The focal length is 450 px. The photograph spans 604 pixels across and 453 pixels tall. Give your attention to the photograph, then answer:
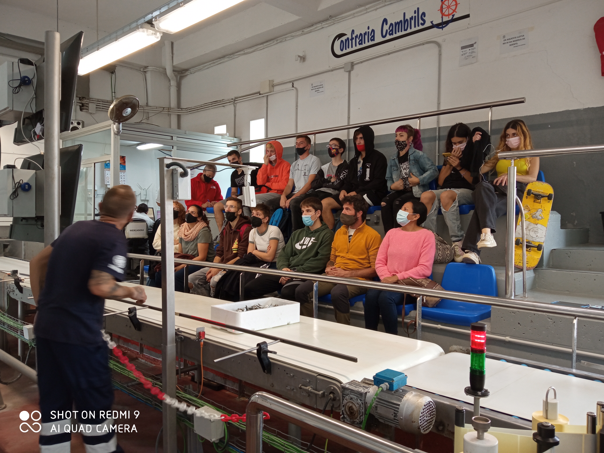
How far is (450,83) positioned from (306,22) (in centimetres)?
261

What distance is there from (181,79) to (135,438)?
26.7 feet

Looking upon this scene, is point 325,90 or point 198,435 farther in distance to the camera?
point 325,90

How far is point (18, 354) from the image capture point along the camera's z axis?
12.8ft

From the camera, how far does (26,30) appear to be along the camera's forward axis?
766 centimetres

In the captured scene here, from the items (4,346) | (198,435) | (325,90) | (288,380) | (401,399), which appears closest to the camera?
(401,399)

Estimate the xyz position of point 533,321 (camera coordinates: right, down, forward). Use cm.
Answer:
(131, 54, 257)

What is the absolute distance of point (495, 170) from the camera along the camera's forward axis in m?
4.40

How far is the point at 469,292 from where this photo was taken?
3.40 m

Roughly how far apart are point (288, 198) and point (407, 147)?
5.29ft

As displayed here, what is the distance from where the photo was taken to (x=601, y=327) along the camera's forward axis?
93.9 inches

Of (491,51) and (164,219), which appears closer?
(164,219)

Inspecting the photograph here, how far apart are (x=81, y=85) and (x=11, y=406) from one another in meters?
6.82

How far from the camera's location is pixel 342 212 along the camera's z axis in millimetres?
3910

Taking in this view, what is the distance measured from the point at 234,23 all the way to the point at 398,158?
4.61 metres

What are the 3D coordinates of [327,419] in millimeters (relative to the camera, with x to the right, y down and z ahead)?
(56, 428, 1004)

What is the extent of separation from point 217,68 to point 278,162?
11.6 feet

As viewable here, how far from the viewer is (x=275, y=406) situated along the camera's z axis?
3.67ft

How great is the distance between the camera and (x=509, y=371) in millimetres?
1678

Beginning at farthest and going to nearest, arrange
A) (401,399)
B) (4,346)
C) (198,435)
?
(4,346), (198,435), (401,399)

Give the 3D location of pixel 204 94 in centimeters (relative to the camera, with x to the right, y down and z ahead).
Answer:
(-192, -260, 894)

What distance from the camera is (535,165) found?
11.7 ft
